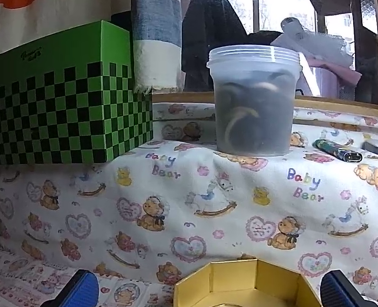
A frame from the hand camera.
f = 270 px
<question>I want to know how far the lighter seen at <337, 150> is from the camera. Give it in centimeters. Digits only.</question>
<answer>24.2</answer>
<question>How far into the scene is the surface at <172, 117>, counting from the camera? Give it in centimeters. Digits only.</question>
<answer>35.0</answer>
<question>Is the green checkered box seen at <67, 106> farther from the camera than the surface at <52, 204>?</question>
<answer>no</answer>
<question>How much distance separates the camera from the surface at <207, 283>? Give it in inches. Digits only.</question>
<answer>9.5</answer>
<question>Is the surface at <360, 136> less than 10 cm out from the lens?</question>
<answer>no</answer>
